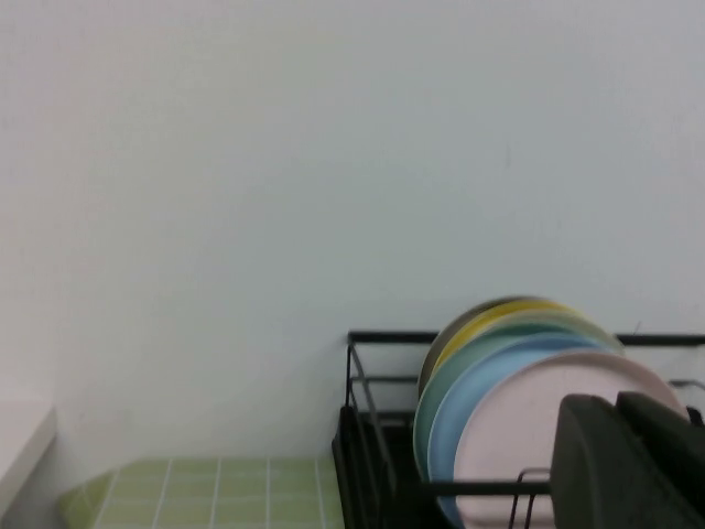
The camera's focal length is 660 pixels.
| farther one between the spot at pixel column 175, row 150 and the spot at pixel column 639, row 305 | spot at pixel column 639, row 305 |
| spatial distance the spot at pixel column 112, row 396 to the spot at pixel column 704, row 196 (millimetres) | 636 |
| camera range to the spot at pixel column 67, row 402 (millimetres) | 667 |
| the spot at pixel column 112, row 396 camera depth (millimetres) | 673 |
